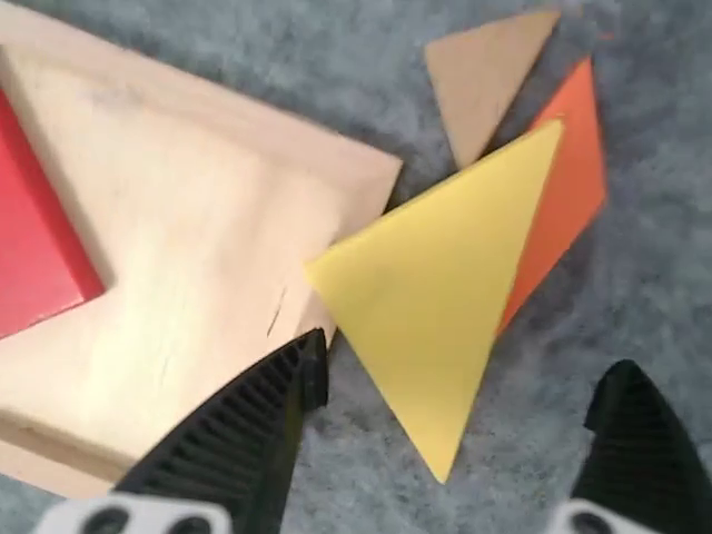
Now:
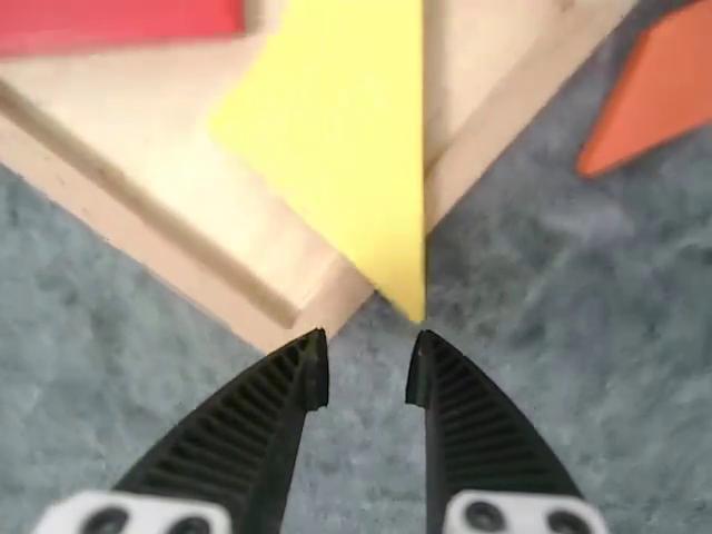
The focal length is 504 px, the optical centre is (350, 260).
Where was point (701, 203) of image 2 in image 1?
[557, 290]
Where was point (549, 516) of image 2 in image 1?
on the gripper
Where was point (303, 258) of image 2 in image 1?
hidden
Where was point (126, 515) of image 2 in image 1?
on the gripper
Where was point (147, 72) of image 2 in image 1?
[44, 337]
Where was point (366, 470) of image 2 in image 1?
out of view
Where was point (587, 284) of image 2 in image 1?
[486, 392]
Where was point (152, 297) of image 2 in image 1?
hidden
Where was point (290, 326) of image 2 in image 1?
hidden
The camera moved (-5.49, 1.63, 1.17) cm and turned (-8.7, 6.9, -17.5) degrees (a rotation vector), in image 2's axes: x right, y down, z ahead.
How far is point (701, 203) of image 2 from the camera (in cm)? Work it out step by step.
Same point in image 1: (557, 290)
Lens distortion: small
Without the rotation = (557, 290) rotated by (8.7, -6.9, 17.5) degrees = (483, 264)
Disparity in x = 483 - 701 = -218 px
Pixels from centre = 483 - 350 = 133 px
Depth = (focal length * move right - pixels from centre * move ahead) / disparity = (504 * (-5.49) - 133 * 1.17) / (-218) = (-2766.96 - 155.61) / (-218) = -2922.57 / (-218) = 13.4 cm
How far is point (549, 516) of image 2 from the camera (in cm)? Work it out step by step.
Same point in image 1: it moves with the camera, so can't triangulate
Depth ≈ 7.3 cm
